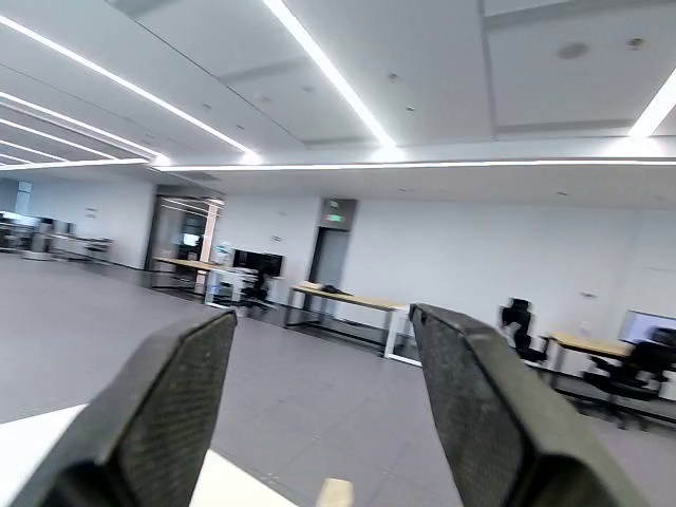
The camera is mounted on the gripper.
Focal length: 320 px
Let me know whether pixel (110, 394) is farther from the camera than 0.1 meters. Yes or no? No.
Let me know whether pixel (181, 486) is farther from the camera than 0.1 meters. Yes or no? No.
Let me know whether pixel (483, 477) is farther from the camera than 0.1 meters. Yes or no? No.
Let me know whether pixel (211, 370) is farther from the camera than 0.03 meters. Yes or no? Yes.
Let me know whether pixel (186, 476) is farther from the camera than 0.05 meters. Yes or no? Yes.
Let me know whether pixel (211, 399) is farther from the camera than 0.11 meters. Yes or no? No.
